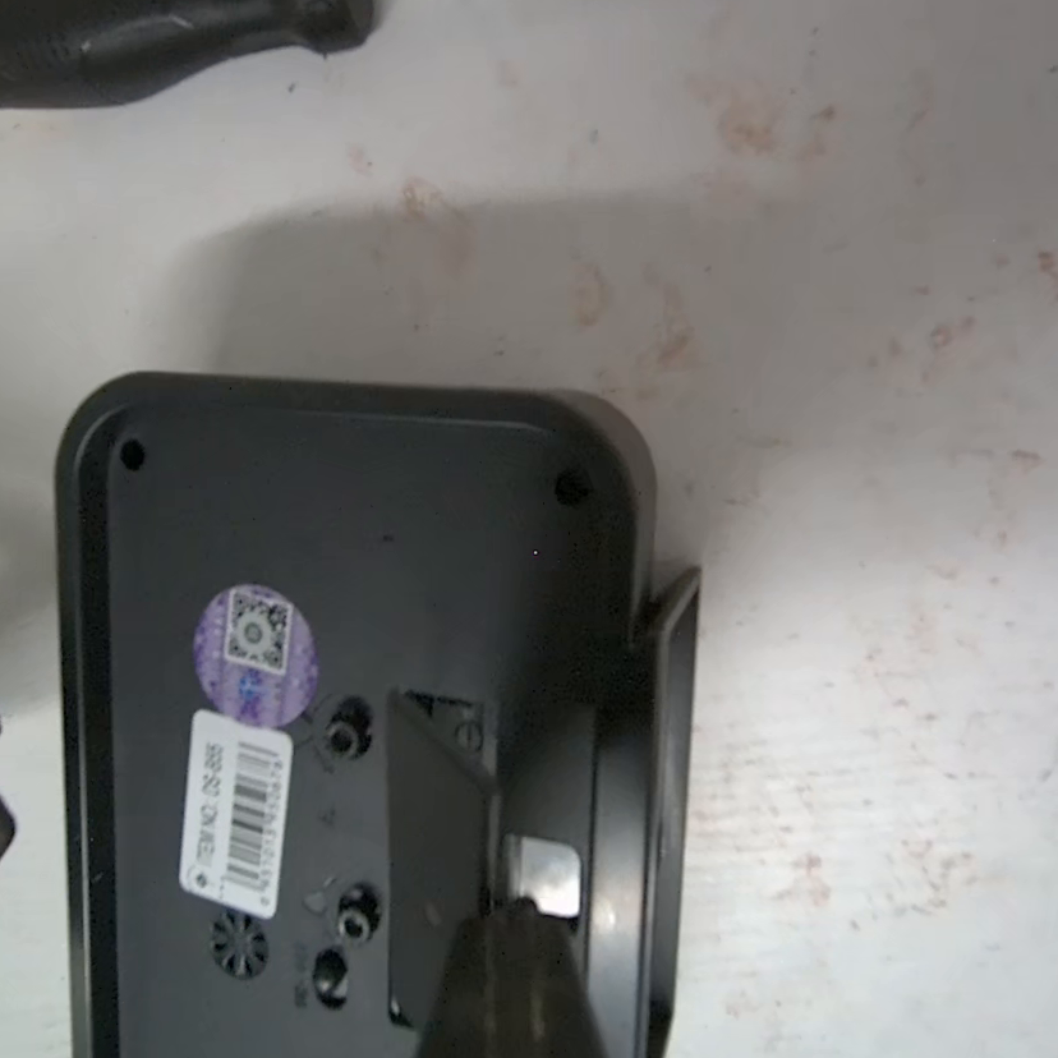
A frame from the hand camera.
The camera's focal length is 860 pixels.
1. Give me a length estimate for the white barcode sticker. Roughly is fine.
3 cm
